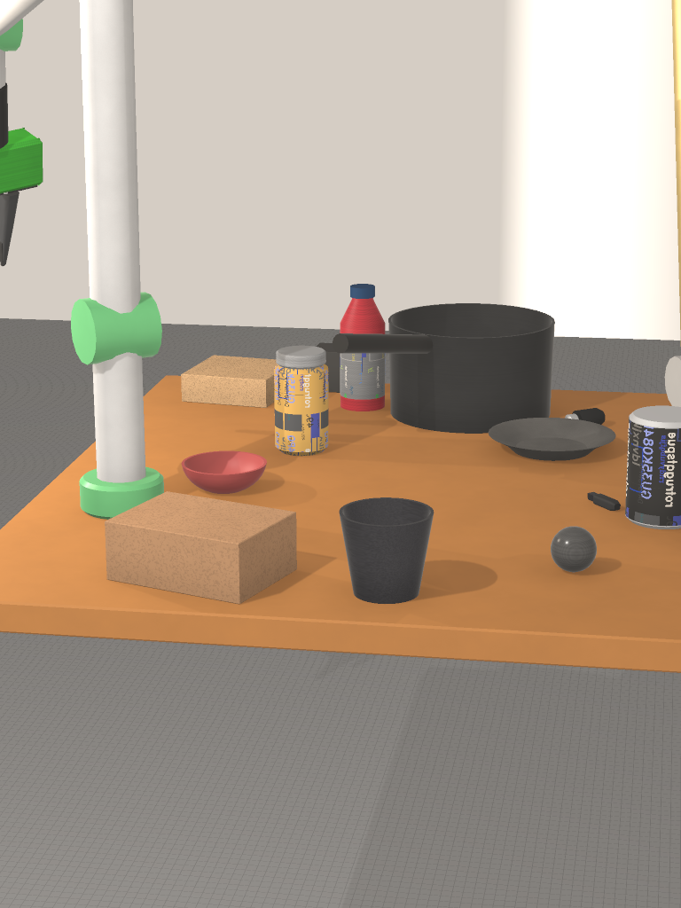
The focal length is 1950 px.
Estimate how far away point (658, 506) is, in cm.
193.3
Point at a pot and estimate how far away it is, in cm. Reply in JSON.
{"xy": [463, 366], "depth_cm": 226.7}
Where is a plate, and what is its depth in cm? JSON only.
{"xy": [551, 437], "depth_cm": 225.7}
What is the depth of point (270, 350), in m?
6.470
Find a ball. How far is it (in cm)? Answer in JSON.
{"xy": [574, 549], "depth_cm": 179.8}
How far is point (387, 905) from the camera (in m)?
2.921
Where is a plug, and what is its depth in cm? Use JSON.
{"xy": [604, 501], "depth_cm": 200.5}
